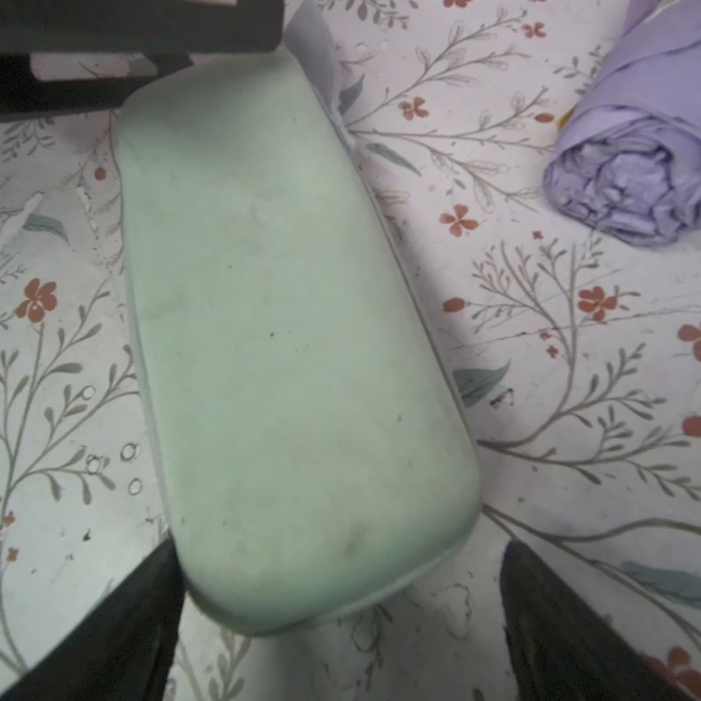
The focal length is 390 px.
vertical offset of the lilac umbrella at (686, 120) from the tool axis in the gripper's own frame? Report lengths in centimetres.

9.1 cm up

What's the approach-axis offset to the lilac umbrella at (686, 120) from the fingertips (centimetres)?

6.8 cm

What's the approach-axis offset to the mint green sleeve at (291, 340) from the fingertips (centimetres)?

3.0 cm

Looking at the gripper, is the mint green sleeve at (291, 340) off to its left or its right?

Left

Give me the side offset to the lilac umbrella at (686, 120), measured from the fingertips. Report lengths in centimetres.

10.0 cm to the right

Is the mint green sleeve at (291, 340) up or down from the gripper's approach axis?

Up

